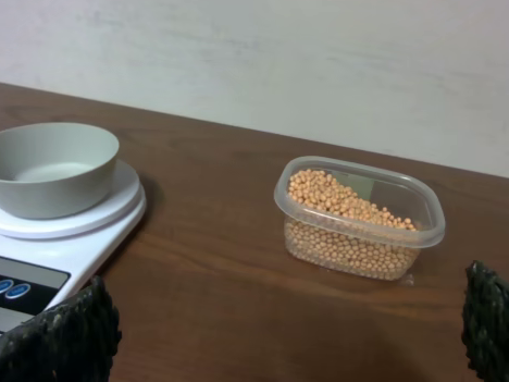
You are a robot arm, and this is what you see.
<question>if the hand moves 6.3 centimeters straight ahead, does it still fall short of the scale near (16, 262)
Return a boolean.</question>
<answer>True</answer>
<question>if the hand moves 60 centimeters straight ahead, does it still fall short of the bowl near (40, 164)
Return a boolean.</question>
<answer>False</answer>
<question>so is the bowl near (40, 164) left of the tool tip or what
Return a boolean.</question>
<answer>True</answer>
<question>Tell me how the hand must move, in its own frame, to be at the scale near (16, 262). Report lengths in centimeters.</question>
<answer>Go 21.3 centimeters left, 10.3 centimeters down and 15.6 centimeters forward.</answer>
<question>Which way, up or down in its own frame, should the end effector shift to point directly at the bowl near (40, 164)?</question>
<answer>In the gripper's own frame, the vertical direction toward the bowl near (40, 164) is down.</answer>
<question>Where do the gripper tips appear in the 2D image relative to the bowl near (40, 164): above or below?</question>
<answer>The gripper tips appear below the bowl near (40, 164) in the 2D image.</answer>
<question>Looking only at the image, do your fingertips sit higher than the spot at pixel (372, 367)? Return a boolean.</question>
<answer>True.</answer>
